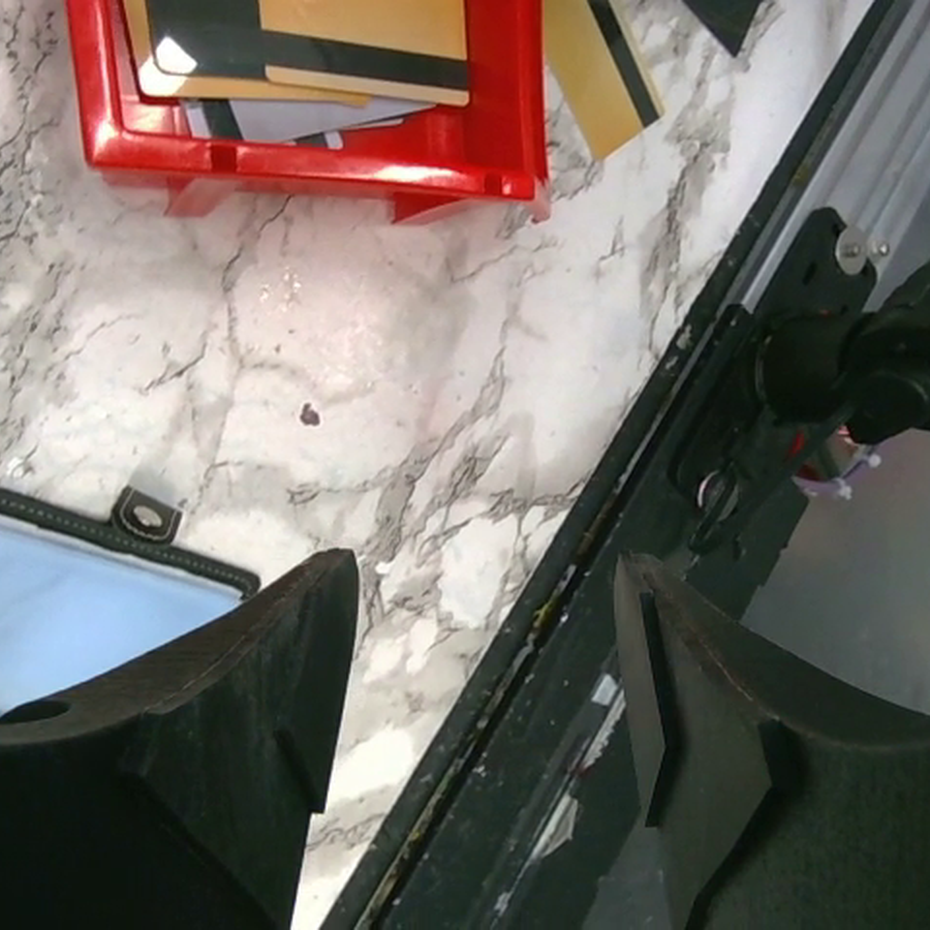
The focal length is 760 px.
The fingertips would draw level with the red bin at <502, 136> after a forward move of 9.0 in.
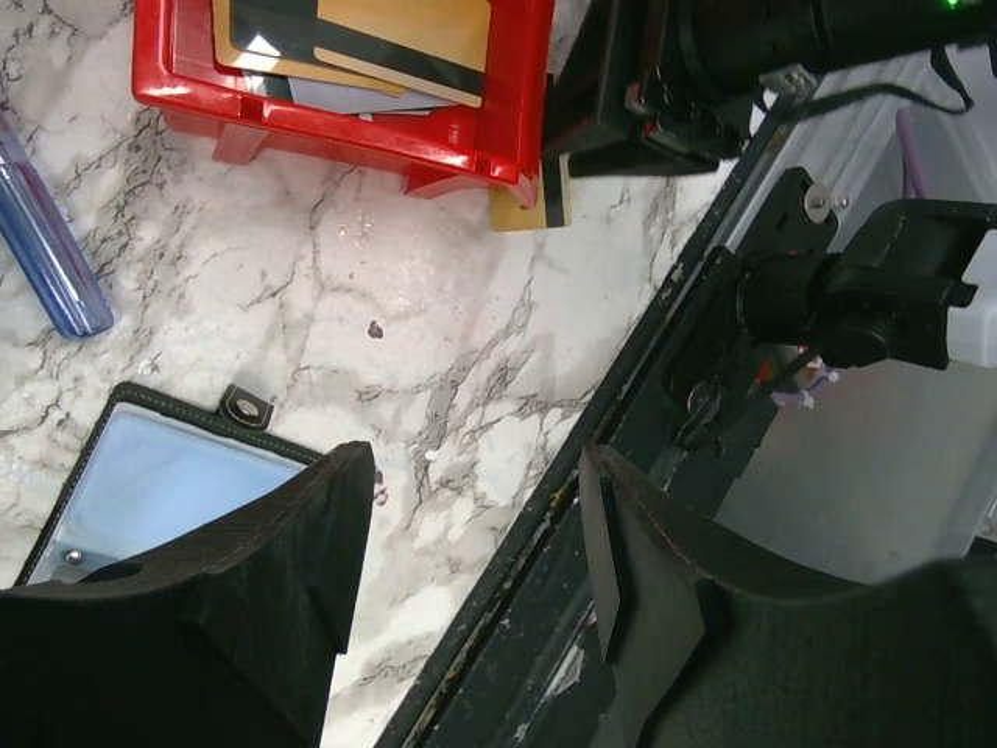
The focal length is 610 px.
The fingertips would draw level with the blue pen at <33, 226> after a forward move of 4.4 in.
